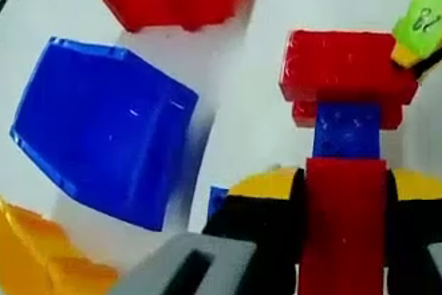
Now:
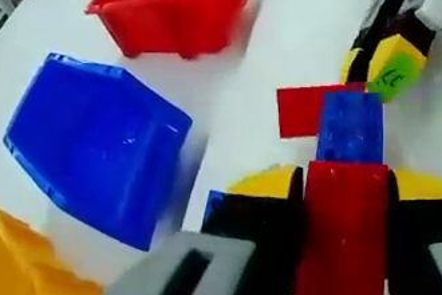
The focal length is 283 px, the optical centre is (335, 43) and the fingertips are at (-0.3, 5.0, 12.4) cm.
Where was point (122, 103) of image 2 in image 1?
[127, 85]
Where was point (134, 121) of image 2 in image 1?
[140, 102]
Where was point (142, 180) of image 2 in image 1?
[151, 161]
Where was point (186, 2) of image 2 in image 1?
out of view
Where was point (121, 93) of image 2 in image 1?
[125, 74]
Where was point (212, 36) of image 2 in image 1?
[215, 7]
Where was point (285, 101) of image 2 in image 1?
[292, 73]
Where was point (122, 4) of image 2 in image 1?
out of view
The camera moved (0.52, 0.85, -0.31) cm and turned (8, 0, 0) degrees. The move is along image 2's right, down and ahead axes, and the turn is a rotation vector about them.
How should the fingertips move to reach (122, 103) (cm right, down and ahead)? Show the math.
Match in image 1: (127, 85)
Lens distortion: too large to triangulate
Depth by eye: about 18.6 cm
Right of the camera: about -18.1 cm
Down from the camera: about 5.1 cm
From the fingertips = (right, down, depth) - fingertips = (-18.1, 5.1, 18.6) - (-0.3, 5.0, 12.4) = (-17.8, 0.1, 6.2) cm
If I closed now, would that point be between the fingertips? no
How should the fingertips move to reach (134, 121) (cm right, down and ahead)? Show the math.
Match in image 1: (140, 102)
Lens distortion: too large to triangulate
Depth by eye: about 20.7 cm
Right of the camera: about -18.7 cm
Down from the camera: about 7.2 cm
From the fingertips = (right, down, depth) - fingertips = (-18.7, 7.2, 20.7) - (-0.3, 5.0, 12.4) = (-18.4, 2.2, 8.3) cm
If I closed now, would that point be between the fingertips? no
